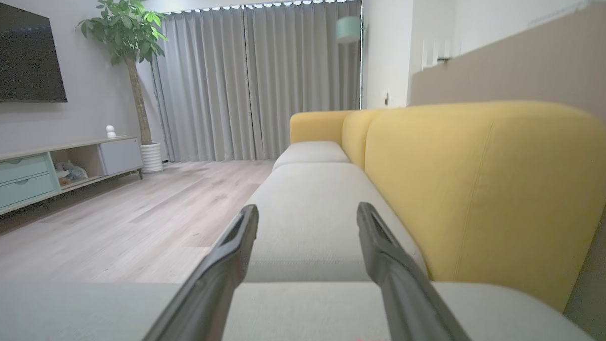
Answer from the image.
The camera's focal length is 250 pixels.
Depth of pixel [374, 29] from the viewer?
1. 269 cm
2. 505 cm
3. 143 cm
1
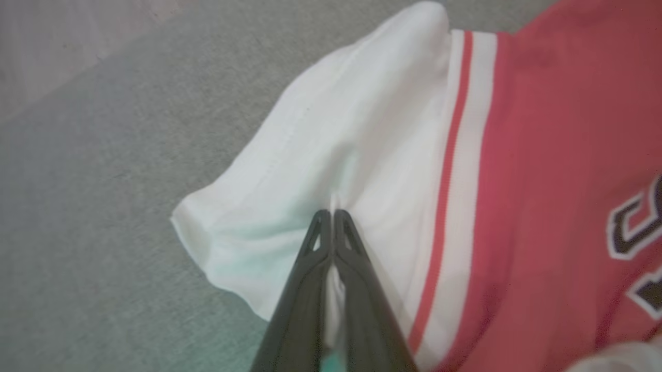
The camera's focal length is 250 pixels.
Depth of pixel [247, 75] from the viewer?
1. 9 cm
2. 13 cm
2
